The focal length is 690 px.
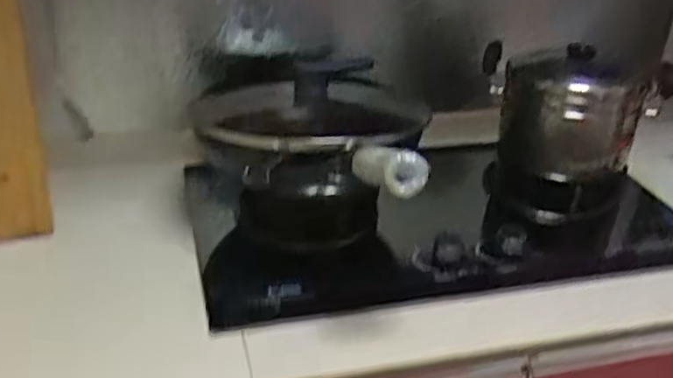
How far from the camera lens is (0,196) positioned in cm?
96.5

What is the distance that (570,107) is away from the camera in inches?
37.44

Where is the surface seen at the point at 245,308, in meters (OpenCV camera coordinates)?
(-0.112, 0.147, 0.845)

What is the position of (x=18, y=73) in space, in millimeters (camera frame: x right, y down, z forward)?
(-412, -150, 900)

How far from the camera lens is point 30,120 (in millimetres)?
930

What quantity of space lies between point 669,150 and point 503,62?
0.47m

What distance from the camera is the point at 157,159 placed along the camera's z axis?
3.961 feet

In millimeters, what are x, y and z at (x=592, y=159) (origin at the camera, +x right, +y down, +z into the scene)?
(365, -42, 975)

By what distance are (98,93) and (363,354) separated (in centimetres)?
70.7

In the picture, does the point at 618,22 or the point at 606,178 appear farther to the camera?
the point at 618,22

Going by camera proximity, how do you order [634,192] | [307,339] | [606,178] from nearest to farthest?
[307,339]
[606,178]
[634,192]

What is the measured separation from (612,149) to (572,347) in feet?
1.01

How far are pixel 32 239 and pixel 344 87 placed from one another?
49.0cm

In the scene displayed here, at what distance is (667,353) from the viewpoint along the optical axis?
899 mm

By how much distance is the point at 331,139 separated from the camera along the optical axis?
783mm

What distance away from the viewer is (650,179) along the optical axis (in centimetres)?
128.5

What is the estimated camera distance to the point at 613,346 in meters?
0.86

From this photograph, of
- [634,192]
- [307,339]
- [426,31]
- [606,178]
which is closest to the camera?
[307,339]

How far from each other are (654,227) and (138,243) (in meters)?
1.14

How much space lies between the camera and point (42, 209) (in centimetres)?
99.4

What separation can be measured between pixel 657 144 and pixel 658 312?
53.3cm

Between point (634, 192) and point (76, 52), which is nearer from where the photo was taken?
point (76, 52)

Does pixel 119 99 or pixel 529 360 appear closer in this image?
pixel 529 360
